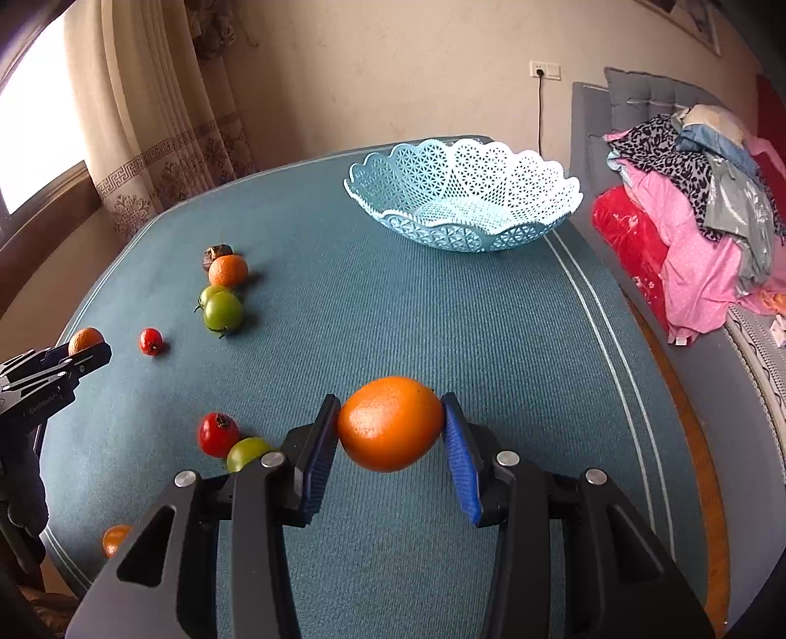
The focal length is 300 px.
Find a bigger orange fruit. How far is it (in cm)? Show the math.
Pixel: (391, 422)
Edges: (348, 456), (431, 390)
Size in pixels = √((431 - 348)² + (456 - 390)²) = 106 px
Real size ≈ 3.8 cm
Distance = focal length · real size / size in pixels = 300 · 3.8 / 106 = 10.8 cm
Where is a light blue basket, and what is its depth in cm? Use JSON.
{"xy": [467, 196], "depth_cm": 31.4}
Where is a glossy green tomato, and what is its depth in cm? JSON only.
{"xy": [246, 449], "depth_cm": 13.8}
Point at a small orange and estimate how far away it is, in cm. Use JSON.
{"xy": [227, 271], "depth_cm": 24.8}
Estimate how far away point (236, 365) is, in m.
0.208
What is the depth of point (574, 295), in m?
0.202
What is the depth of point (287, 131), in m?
1.217
